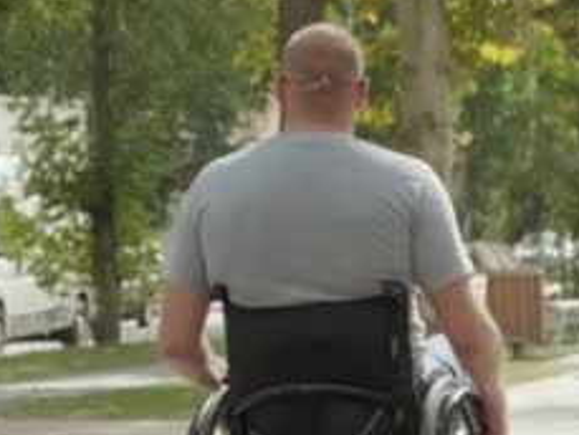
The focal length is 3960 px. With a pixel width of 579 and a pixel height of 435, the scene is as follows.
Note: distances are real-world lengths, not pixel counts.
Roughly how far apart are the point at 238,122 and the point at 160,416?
29996 millimetres

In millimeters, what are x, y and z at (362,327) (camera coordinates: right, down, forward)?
(194, 291, 10504)

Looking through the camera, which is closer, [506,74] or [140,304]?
[140,304]

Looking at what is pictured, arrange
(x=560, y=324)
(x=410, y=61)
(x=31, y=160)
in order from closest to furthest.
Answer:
(x=410, y=61), (x=560, y=324), (x=31, y=160)

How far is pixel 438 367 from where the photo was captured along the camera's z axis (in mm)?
10945

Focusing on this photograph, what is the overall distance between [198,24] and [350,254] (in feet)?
119

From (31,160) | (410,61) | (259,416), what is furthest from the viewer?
(31,160)

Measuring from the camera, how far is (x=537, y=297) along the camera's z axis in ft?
120

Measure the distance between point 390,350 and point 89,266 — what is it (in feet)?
118

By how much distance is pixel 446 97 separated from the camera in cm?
3210

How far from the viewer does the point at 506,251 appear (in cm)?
4242

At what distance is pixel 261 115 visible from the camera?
65247mm

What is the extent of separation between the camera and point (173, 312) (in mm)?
10836

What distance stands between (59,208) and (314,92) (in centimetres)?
3524

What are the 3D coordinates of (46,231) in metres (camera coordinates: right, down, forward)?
(-2.81, 0.16, 45.79)

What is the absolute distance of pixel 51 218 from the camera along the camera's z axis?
45893 mm

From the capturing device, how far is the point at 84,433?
2291cm

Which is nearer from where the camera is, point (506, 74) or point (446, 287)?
point (446, 287)

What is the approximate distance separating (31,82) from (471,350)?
36.3 metres

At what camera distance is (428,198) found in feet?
34.8

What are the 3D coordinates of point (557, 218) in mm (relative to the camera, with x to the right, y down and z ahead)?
(3914, 20, 58036)

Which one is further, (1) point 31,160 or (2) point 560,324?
(1) point 31,160

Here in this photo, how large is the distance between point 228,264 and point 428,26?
21.5 m
